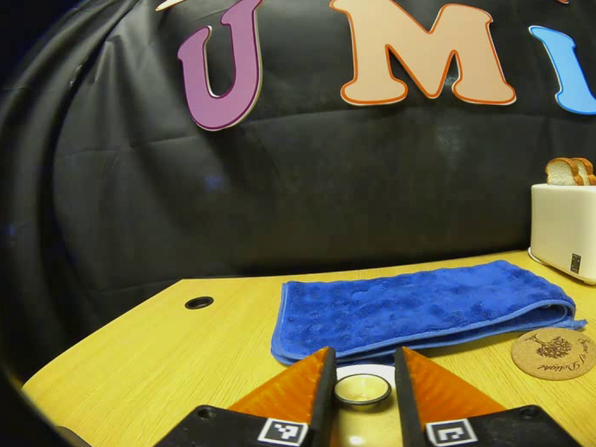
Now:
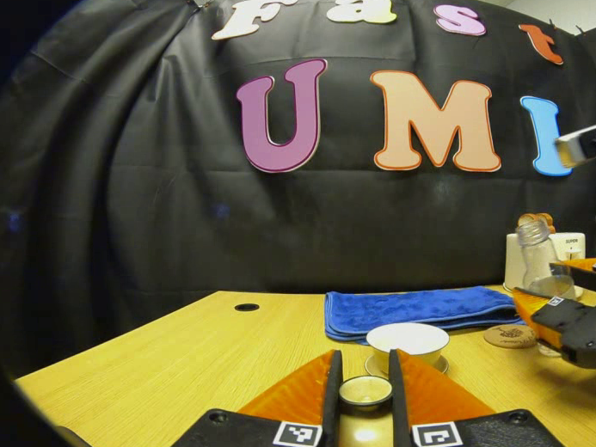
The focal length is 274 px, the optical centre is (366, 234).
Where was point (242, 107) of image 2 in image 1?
[183, 65]
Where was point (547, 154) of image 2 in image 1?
[571, 88]
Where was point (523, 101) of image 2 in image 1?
[532, 29]
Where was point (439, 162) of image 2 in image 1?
[432, 93]
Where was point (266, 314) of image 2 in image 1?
[215, 313]
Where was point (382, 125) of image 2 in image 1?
[349, 53]
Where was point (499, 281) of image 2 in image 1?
[524, 245]
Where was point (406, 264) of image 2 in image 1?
[400, 230]
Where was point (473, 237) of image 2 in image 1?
[488, 190]
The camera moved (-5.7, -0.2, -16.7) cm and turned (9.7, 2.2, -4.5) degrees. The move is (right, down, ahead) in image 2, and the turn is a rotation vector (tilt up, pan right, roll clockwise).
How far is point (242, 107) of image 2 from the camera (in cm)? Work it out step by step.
In image 1: (183, 65)
Lens distortion: too large to triangulate
Depth ≈ 61.5 cm
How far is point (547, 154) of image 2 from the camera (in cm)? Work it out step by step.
In image 1: (571, 88)
Lens distortion: too large to triangulate
Depth ≈ 66.9 cm
